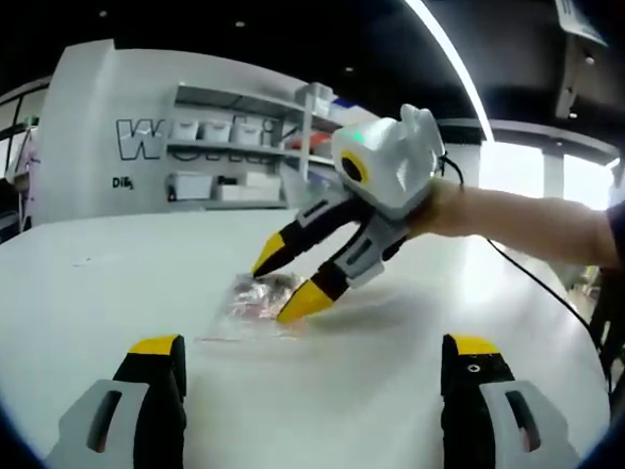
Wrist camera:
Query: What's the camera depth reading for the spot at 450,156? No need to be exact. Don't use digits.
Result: Four hundred sixty-nine centimetres
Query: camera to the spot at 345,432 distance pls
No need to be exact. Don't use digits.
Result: Eight centimetres
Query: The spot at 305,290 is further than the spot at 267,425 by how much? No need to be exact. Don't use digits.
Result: Ten centimetres
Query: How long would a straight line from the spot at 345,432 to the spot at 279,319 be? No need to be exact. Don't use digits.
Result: Twelve centimetres
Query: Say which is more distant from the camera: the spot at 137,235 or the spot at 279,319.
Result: The spot at 137,235
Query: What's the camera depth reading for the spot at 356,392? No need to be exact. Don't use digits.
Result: Eleven centimetres
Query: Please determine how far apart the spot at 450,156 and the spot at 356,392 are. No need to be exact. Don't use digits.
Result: Six hundred twelve centimetres
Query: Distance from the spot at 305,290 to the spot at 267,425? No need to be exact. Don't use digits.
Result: Eleven centimetres
